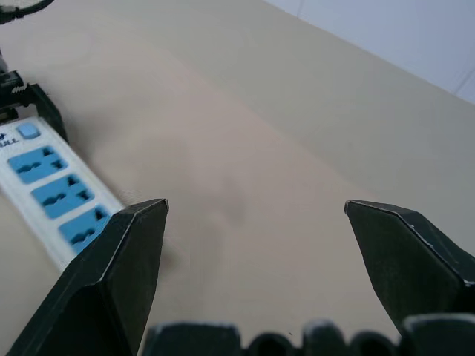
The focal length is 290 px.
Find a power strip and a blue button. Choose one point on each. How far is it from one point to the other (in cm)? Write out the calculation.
Power strip: at (67, 205), depth ≈ 22.5 cm
Blue button: at (27, 130), depth ≈ 26.2 cm
Offset in the image plane ≈ 8.7 cm
Depth offset = 26.2 - 22.5 = 3.7 cm
Straight-line distance = √(offset in the image plane² + depth offset²) = √(8.7² + 3.7²) = 9.5 cm
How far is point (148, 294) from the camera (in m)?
0.080
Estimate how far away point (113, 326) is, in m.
0.062
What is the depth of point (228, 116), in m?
0.375
